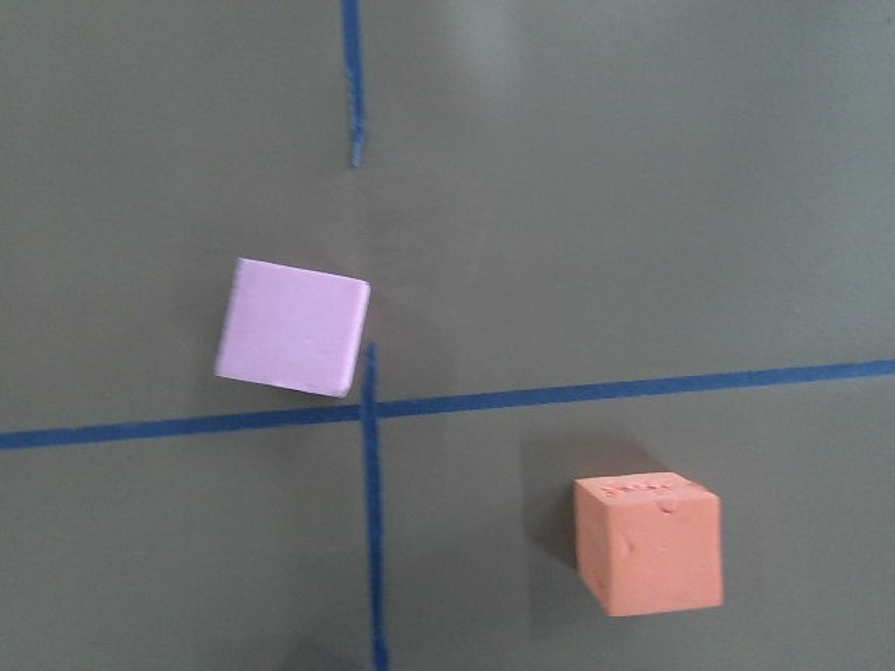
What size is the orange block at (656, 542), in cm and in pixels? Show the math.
Physical span ≈ 8.1 cm
Opposite edges: (576, 547), (719, 539)
Span in pixels = √((719 - 576)² + (547 - 539)²) = 143 px
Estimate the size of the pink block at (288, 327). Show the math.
Physical span ≈ 6.5 cm
Opposite edges: (226, 316), (358, 340)
Span in pixels = √((358 - 226)² + (340 - 316)²) = 134 px
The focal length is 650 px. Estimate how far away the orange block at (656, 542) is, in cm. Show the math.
Depth = focal length × physical span / span in pixels = 650 × 8.1 / 143 = 36.8 cm
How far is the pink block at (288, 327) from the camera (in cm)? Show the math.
Depth = focal length × physical span / span in pixels = 650 × 6.5 / 134 = 31.5 cm
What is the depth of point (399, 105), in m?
0.38
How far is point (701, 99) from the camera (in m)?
0.40
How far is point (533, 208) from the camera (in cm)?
39.2
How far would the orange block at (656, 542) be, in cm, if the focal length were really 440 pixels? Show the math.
Depth = focal length × physical span / span in pixels = 440 × 8.1 / 143 = 24.9 cm
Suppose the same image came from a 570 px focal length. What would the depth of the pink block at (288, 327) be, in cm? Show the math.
Depth = focal length × physical span / span in pixels = 570 × 6.5 / 134 = 27.6 cm
